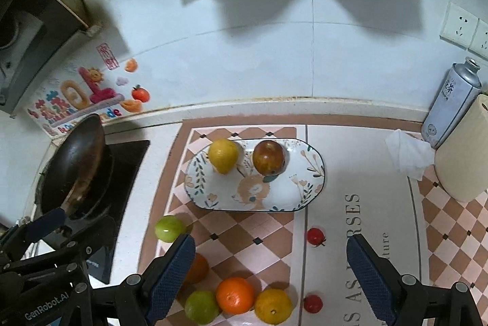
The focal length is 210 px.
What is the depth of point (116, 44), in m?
0.300
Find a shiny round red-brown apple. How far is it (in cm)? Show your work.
Position in the image: (268, 157)
Edge pixels: (268, 140), (268, 175)
Size in the image = 175 - 140 = 35 px
Physical size: about 6.4 cm
Distance = focal length * physical size / size in the image = 210 * 6.4 / 35 = 38.4 cm
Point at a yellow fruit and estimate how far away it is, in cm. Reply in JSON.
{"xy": [272, 305], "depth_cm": 25.2}
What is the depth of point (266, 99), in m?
0.461
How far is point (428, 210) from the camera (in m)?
0.334
